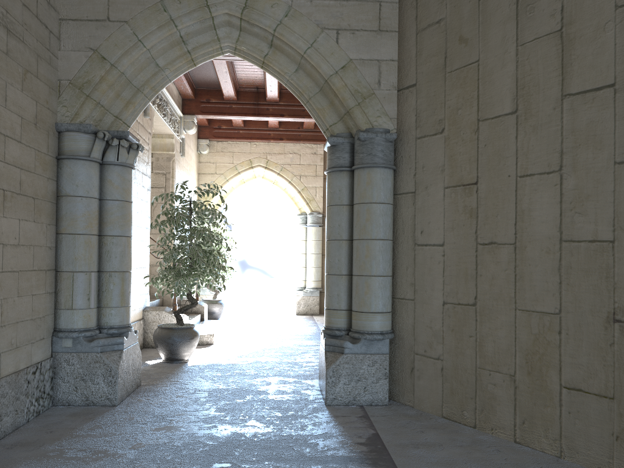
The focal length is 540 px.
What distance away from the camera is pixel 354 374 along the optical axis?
3.41 m

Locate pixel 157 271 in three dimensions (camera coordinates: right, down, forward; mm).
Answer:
(-2024, 161, 7073)

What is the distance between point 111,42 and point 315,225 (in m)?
6.06

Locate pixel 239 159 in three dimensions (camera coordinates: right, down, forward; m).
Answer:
(-1.24, -1.69, 9.18)

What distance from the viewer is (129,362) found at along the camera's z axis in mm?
3578

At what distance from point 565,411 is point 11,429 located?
2749mm

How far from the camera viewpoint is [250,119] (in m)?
7.70

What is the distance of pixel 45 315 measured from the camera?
3210mm

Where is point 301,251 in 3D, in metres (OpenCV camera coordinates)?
(-0.17, -0.12, 9.38)

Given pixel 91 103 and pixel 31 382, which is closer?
pixel 31 382

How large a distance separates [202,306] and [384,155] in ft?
14.2

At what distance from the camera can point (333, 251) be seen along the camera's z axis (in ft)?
11.8

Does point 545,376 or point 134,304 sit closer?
point 545,376

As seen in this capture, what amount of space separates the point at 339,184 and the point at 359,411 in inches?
57.5

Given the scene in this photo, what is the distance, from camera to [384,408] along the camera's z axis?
336 centimetres

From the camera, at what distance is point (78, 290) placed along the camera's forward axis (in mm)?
3320

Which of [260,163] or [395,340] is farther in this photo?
[260,163]

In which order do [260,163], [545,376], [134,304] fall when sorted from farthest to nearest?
[260,163] > [134,304] > [545,376]

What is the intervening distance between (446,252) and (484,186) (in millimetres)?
446

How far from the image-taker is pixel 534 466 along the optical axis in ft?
7.98

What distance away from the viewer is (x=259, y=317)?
8.78 metres

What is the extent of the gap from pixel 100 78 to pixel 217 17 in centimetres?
83

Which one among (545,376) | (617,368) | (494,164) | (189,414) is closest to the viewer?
(617,368)
